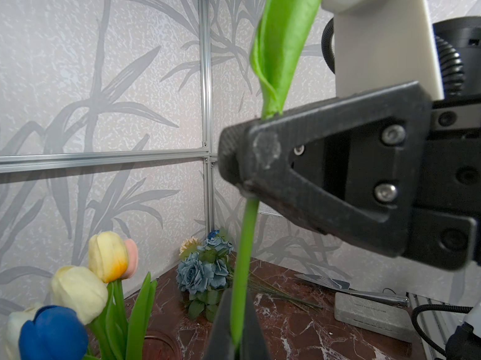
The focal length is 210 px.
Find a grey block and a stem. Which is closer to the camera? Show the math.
Grey block: at (386, 319), depth ≈ 48.5 cm
Stem: at (244, 254), depth ≈ 7.0 cm
Compare the depths: 7.0 < 48.5
Closer to the camera: stem
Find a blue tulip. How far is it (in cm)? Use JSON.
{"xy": [54, 337], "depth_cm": 12.9}
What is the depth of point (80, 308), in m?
0.15
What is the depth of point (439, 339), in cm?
47.6
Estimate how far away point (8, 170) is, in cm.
38.7
